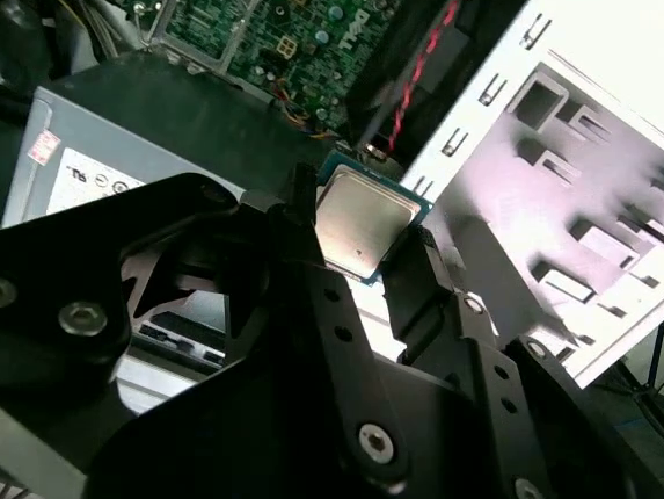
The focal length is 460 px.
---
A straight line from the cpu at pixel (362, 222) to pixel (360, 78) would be 13.9 centimeters long.
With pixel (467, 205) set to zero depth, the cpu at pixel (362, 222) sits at -22.3 centimeters.
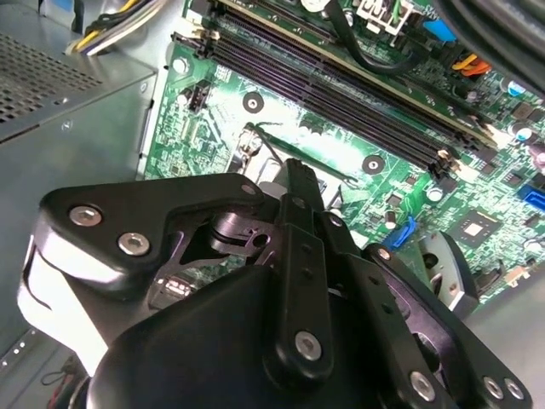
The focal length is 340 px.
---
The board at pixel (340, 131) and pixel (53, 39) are 15.9 centimeters apart.
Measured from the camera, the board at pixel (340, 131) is 18.3 centimeters away.
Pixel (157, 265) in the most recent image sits 7.3 centimeters from the camera.
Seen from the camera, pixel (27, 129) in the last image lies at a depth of 11.7 centimeters.
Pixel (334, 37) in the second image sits 15.6 centimeters from the camera.
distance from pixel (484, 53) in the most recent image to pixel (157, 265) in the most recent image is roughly 11.1 centimeters
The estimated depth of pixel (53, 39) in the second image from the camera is 17.5 centimeters.
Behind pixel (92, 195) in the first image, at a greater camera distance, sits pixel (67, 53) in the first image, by 10.5 centimeters.
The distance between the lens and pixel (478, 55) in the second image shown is 10.3 centimeters.
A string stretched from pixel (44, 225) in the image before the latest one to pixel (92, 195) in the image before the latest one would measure 12.8 centimeters.
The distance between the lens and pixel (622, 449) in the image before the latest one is 9.3 centimeters.
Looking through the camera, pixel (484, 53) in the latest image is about 10.1 centimeters away.
